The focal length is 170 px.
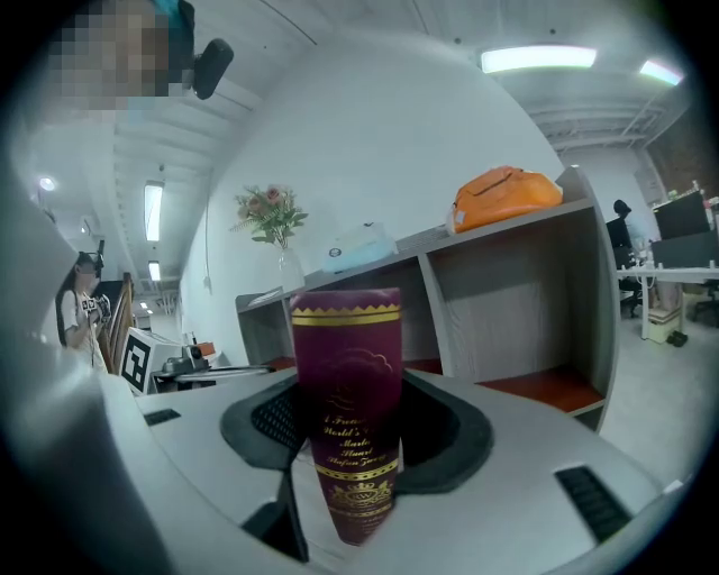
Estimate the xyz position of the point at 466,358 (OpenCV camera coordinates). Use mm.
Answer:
(220, 152, 300)

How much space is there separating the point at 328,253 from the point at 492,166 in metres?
0.38

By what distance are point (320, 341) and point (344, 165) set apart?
0.52 m

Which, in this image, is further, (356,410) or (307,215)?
(307,215)

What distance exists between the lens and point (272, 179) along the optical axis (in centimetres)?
62.3

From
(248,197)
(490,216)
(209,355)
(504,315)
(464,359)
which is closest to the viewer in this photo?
(490,216)

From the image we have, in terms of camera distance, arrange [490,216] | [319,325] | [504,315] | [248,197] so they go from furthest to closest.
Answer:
[248,197] → [504,315] → [490,216] → [319,325]

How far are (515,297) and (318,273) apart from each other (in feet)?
1.54

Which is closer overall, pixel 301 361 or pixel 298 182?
pixel 301 361

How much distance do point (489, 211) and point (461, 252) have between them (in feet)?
0.35

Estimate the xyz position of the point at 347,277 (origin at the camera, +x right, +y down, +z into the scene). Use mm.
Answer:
(-20, -12, 286)

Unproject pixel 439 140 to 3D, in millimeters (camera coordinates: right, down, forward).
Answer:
(184, -332, 299)

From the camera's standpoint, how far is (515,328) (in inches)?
9.91

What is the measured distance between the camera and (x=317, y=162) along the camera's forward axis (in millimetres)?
487

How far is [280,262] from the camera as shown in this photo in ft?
1.44

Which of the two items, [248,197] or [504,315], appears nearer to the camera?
[504,315]

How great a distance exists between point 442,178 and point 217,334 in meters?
1.73

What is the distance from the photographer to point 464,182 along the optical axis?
286mm

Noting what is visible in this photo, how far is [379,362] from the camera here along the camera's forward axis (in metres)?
0.07

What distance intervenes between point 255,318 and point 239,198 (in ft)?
1.38

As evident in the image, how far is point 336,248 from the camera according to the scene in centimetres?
31.2

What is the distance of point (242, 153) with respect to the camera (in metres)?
0.85

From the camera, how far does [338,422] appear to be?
68 millimetres
